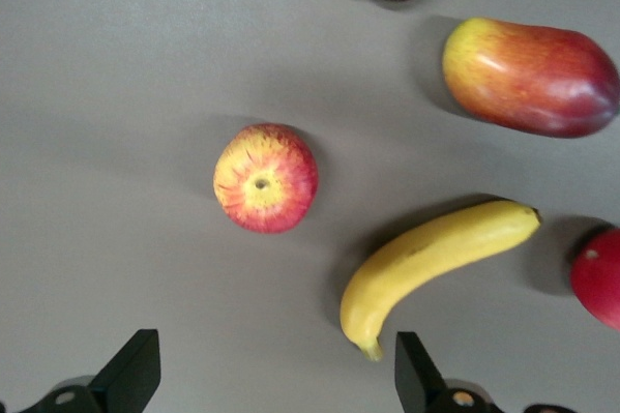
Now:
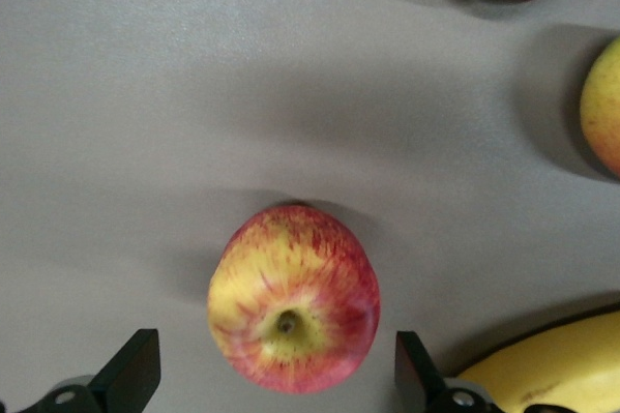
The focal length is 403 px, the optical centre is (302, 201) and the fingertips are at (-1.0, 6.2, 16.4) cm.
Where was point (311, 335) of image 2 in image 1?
[274, 192]
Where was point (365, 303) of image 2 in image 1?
[307, 173]
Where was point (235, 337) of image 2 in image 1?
[230, 191]
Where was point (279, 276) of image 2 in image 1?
[257, 153]
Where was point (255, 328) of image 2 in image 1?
[242, 185]
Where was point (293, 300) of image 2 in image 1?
[265, 167]
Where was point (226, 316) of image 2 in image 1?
[225, 177]
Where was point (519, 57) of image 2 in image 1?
[411, 36]
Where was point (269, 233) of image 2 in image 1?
[252, 132]
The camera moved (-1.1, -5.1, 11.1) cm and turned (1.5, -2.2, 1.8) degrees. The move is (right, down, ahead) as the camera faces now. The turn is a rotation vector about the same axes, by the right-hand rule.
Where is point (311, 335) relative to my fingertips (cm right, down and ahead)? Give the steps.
Same point in image 1: (274, 192)
Lens distortion: small
With the camera's turn undone = (274, 192) rotated by (-1.5, 2.2, -1.8) degrees = (289, 203)
Parallax in y = 203 − 335 = -132 px
Pixels from centre = 203 − 201 = 2 px
Depth = (focal length × move down − pixels from centre × move ahead) ÷ parallax = (403 × (-5.1) − 2 × 11.1) ÷ (-132) = (-2055.3 − 22.2) ÷ (-132) = -2077.5 ÷ (-132) = 15.7 cm
Right of the camera = (x − centre x) × depth ÷ focal length = (311 − 302) × 15.7 ÷ 403 = 0.4 cm
Down from the camera = (y − centre y) × depth ÷ focal length = (335 − 201) × 15.7 ÷ 403 = 5.2 cm
From the fingertips = (right, down, depth) − fingertips = (0.4, 5.2, 15.7) − (-1.0, 6.2, 16.4) = (1.4, -1.0, -0.7) cm
Between the fingers? yes
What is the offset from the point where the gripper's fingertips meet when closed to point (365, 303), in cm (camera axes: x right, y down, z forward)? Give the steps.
Same point in image 1: (307, 173)
Lens distortion: small
With the camera's turn undone = (307, 173) rotated by (-1.5, 2.2, -1.8) degrees = (322, 183)
Parallax in y = 183 − 303 = -120 px
Pixels from centre = 183 − 201 = -18 px
Depth = (focal length × move down − pixels from centre × move ahead) ÷ parallax = (403 × (-5.1) − (-18) × 11.1) ÷ (-120) = (-2055.3 − (-199.8)) ÷ (-120) = -1855.5 ÷ (-120) = 15.5 cm
Right of the camera = (x − centre x) × depth ÷ focal length = (365 − 302) × 15.5 ÷ 403 = 2.4 cm
Down from the camera = (y − centre y) × depth ÷ focal length = (303 − 201) × 15.5 ÷ 403 = 3.9 cm
From the fingertips = (right, down, depth) − fingertips = (2.4, 3.9, 15.5) − (-1.0, 6.2, 16.4) = (3.4, -2.3, -0.9) cm
Between the fingers? no
